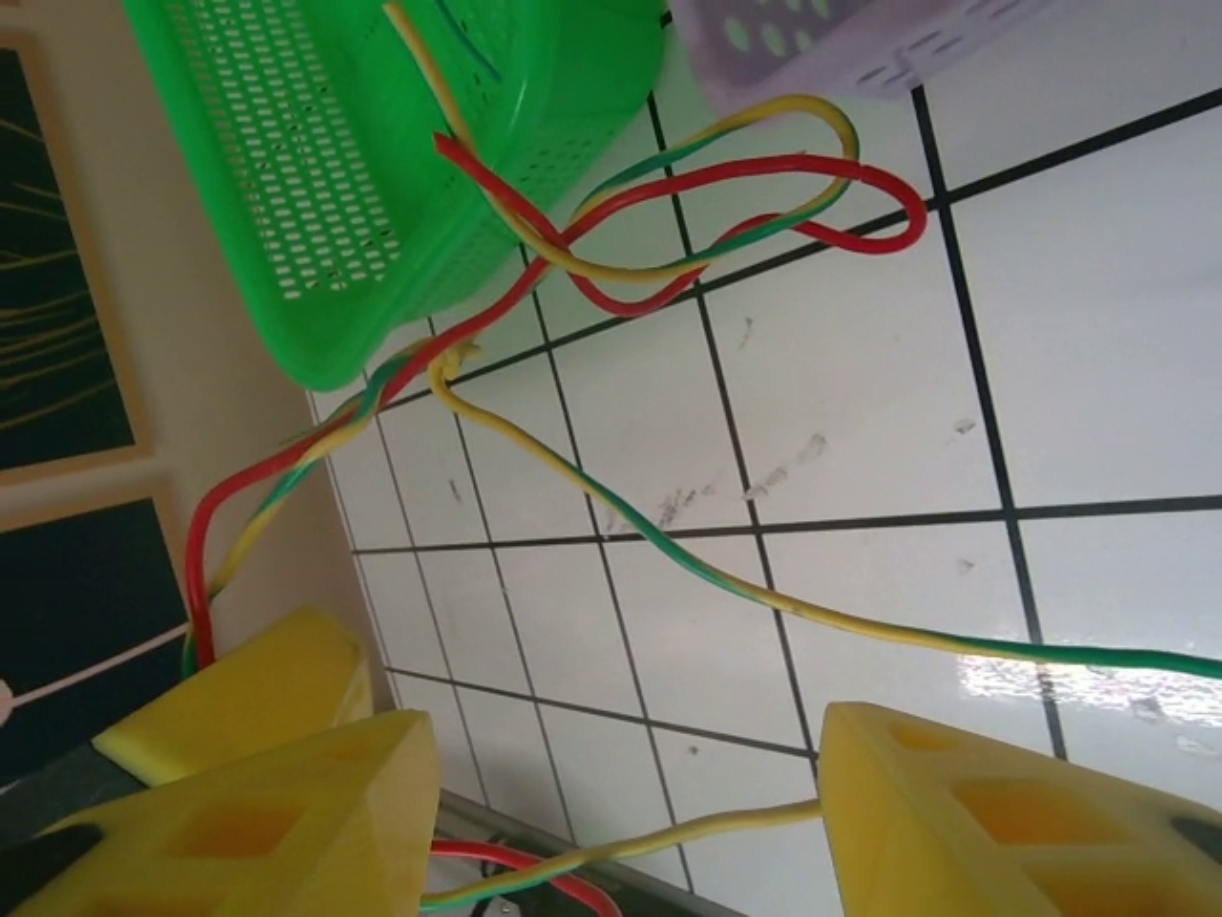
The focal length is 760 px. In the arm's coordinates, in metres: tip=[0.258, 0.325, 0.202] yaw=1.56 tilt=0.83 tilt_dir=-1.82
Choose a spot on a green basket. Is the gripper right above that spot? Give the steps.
Green basket: at (354, 234)
Going straight down, the gripper lands at: (1095, 448)
Gap right in the image: about -0.352 m
Gap up in the image: about 0.067 m
Image right, in the arm's axes = (cos(yaw), sin(yaw)) = (cos(1.56), sin(1.56)) = (0.011, 1.000)
Image up, in the arm's axes = (-sin(yaw), cos(yaw)) = (-1.000, 0.011)
Move = gap right * image right + gap up * image up = -0.352 * (0.011, 1.000) + 0.067 * (-1.000, 0.011) = (-0.071, -0.351) m
Target = tip + move = (0.258, 0.325) + (-0.071, -0.351) = (0.187, -0.026) m
Distance to move = sqrt((-0.071)^2 + (-0.351)^2) = 0.358 m
Lined up (within 0.02 m)? 0.358 >= 0.02, so no
